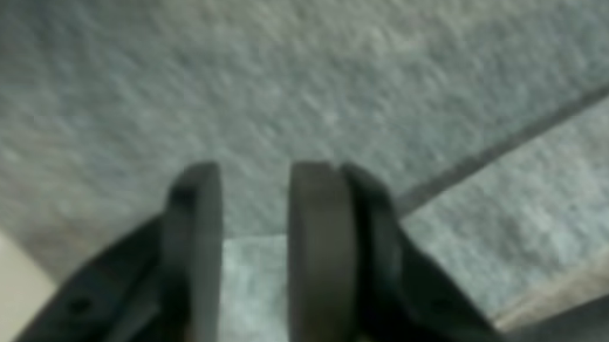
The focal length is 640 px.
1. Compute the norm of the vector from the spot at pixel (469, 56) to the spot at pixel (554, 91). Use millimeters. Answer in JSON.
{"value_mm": 21}
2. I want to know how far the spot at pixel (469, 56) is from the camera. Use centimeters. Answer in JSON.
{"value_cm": 14.7}
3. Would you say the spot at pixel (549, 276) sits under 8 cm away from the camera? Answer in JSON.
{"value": false}
